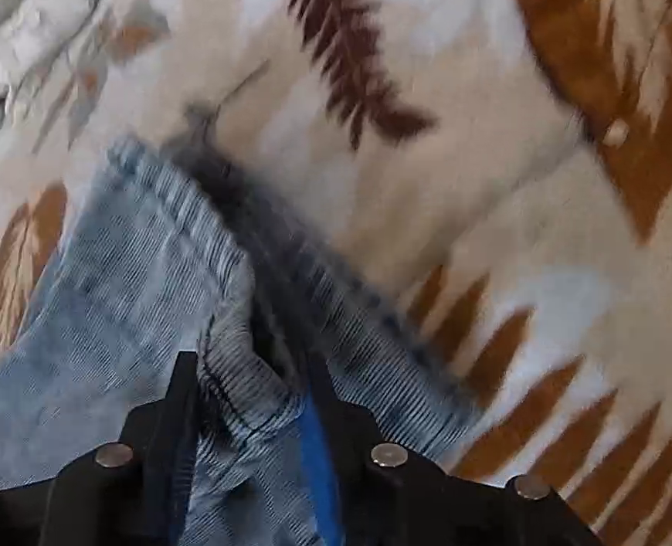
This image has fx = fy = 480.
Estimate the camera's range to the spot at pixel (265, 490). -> Depth: 14.2 centimeters.
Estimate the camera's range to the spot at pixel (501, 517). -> Depth: 7.1 centimeters.
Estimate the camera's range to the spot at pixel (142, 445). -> Depth: 8.0 centimeters.
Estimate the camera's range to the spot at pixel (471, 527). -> Depth: 7.0 centimeters.
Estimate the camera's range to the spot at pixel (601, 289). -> Depth: 12.3 centimeters.
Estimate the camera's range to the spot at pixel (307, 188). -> Depth: 18.7 centimeters.
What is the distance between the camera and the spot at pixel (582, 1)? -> I'd say 13.8 centimeters.
